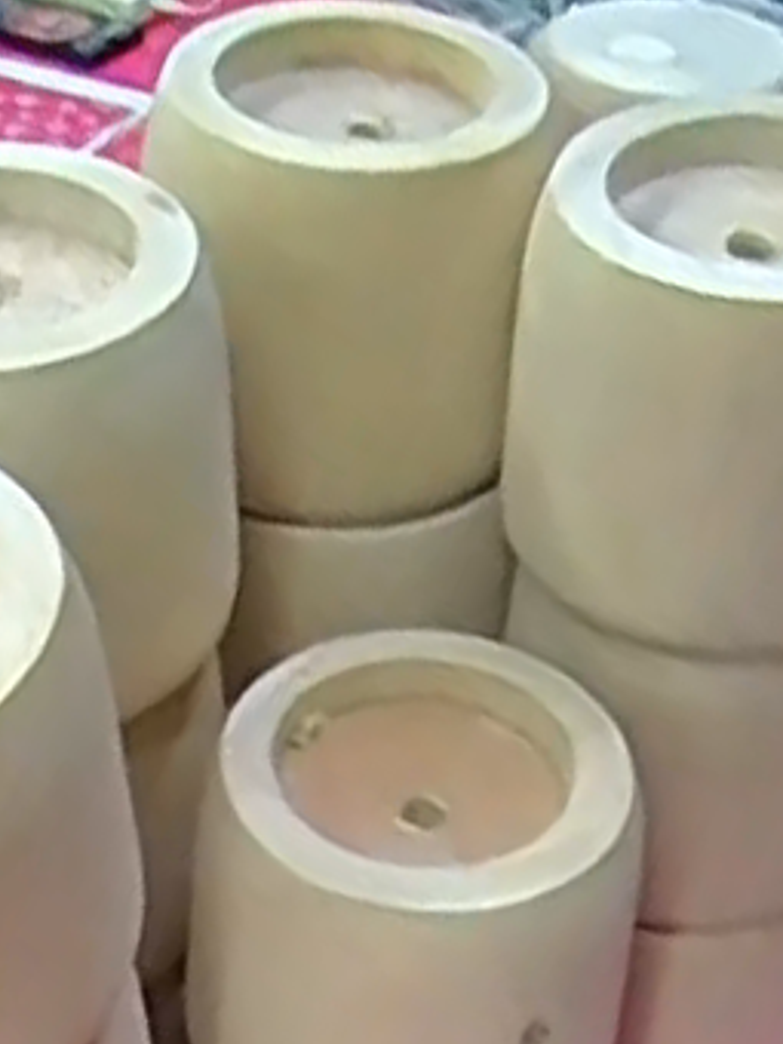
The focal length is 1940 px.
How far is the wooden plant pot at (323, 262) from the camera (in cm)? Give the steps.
Opposite edges: (346, 0), (346, 528)
True size ≈ 17.5 cm
Size in pixels = 528 − 0 = 528 px
Distance = focal length × true size / size in pixels = 1940 × 17.5 / 528 = 64.3 cm
